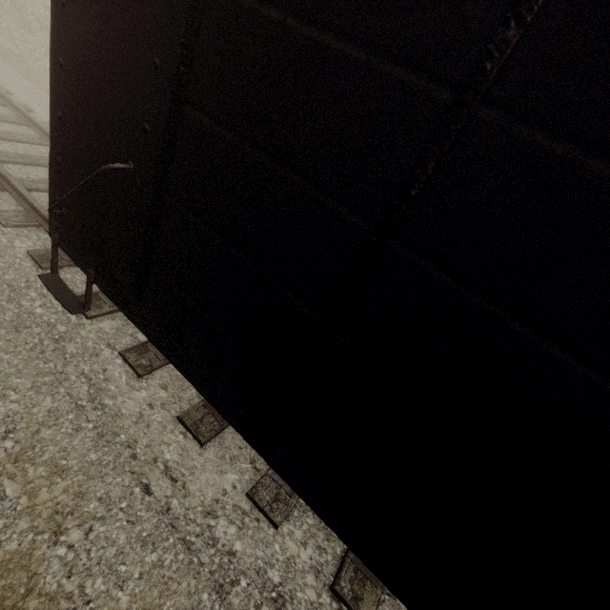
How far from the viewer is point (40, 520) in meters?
2.29

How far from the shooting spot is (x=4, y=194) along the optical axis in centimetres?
475

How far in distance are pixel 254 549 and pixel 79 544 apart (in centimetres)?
133

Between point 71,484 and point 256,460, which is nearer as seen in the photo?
point 71,484

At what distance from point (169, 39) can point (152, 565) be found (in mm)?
3513

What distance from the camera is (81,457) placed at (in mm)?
2701

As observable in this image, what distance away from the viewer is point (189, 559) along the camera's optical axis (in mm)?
2484

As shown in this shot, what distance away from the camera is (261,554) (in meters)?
2.61

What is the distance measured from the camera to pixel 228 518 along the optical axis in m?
2.71

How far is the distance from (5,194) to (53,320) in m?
2.93

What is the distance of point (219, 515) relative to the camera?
8.89 feet

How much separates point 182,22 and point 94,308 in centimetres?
333

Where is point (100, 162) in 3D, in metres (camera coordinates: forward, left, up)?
(2.13, 1.43, 1.00)

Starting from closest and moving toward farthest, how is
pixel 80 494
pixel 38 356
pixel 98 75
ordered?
pixel 98 75 < pixel 80 494 < pixel 38 356

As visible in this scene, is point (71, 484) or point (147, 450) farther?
point (147, 450)

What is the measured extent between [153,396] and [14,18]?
16573mm

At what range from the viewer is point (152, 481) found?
9.02ft

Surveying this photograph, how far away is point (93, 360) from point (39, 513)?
4.66ft

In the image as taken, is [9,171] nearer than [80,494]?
No

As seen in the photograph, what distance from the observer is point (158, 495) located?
2.71 meters

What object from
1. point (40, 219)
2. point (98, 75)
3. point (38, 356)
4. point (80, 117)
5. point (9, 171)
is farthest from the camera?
point (9, 171)

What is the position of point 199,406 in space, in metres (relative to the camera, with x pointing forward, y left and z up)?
(3.35, 1.16, -1.11)

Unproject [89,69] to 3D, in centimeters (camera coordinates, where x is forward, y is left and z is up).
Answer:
(194, 137, 150)
